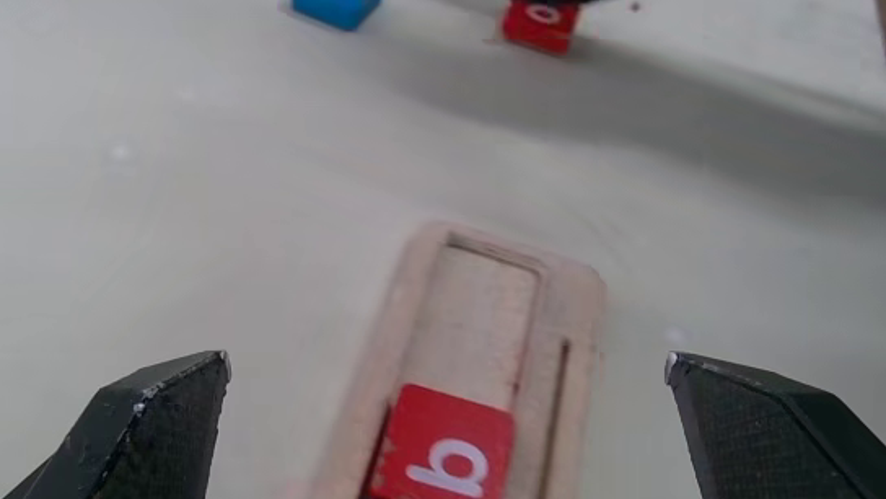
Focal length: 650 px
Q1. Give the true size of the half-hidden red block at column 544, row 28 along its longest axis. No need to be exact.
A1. About 31 millimetres

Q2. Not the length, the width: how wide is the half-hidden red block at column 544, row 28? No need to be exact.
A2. About 19 millimetres

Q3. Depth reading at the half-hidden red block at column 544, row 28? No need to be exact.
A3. About 278 millimetres

